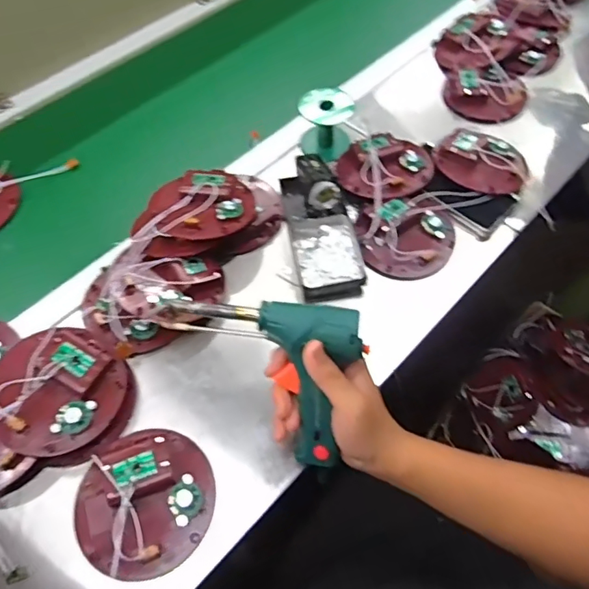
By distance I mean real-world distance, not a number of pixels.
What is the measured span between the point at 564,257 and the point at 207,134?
76.6 cm

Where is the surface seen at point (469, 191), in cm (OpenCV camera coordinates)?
(21.7, -13.0, 61.8)

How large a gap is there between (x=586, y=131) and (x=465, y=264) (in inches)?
12.30

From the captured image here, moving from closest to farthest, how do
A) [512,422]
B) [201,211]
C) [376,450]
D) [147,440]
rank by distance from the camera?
[376,450]
[147,440]
[201,211]
[512,422]

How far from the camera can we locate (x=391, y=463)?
43.1 cm

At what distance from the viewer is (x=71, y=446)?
484 mm

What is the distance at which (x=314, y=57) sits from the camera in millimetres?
1105

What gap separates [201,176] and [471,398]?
0.601 meters

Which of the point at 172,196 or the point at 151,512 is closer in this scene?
the point at 151,512

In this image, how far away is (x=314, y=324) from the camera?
42.6 centimetres

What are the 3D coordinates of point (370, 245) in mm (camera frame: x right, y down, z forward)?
(91, -61, 600)

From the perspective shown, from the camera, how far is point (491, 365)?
3.026 feet

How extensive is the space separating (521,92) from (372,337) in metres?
0.433

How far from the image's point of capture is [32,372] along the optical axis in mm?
487

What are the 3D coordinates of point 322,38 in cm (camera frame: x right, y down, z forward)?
(6.2, -57.0, 108.8)

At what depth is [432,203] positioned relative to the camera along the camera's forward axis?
2.087ft

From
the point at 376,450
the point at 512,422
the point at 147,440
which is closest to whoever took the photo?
the point at 376,450

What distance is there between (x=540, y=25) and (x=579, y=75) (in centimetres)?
12.6

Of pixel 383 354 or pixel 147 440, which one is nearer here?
pixel 147 440

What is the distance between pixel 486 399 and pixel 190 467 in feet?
1.889

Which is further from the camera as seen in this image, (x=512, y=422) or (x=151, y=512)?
(x=512, y=422)

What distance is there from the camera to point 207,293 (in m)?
0.551

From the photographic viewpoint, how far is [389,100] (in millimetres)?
834
